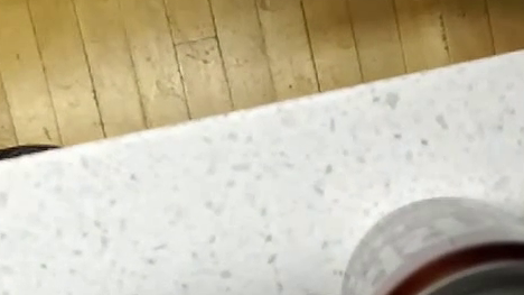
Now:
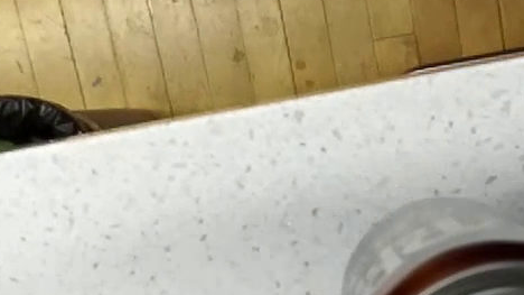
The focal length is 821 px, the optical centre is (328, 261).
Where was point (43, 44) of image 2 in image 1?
[71, 109]
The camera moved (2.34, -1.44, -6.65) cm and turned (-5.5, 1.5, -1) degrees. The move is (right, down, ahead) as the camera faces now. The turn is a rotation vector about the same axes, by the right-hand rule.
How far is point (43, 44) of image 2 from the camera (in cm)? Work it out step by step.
In image 1: (71, 109)
Lens distortion: small
Corrected for the turn = (71, 109) rotated by (5.5, -1.5, 1) degrees = (44, 19)
Disparity in y = 19 − 44 = -25 px
Pixels from centre = 19 − 261 = -242 px
Depth = (focal length × move down − pixels from centre × move ahead) ÷ disparity = (821 × (-1.44) − (-242) × (-6.65)) ÷ (-25) = (-1182.24 − 1609.3) ÷ (-25) = -2791.54 ÷ (-25) = 111.7 cm
